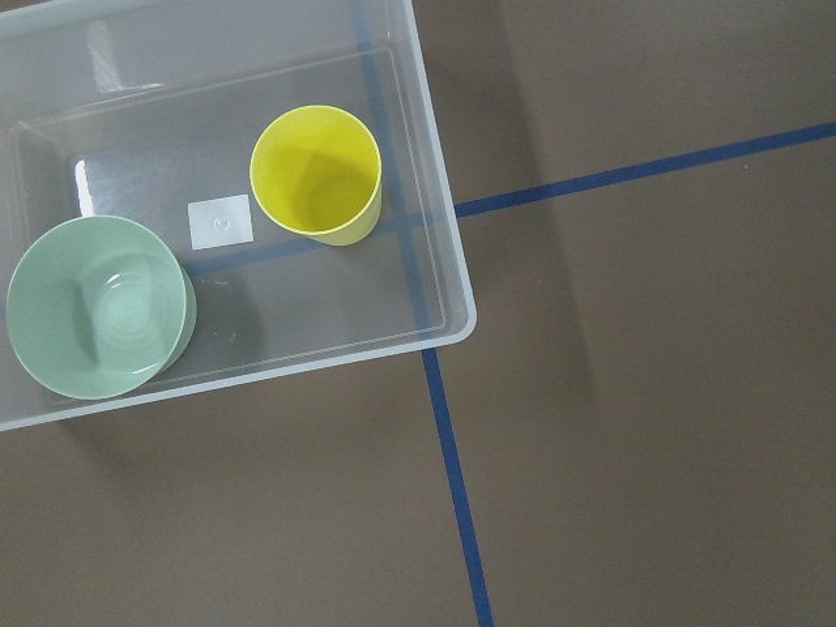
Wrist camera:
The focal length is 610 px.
Operator: Let's figure out how wide the small white label at (x=218, y=221) is.
Robot: Something like 4 centimeters.
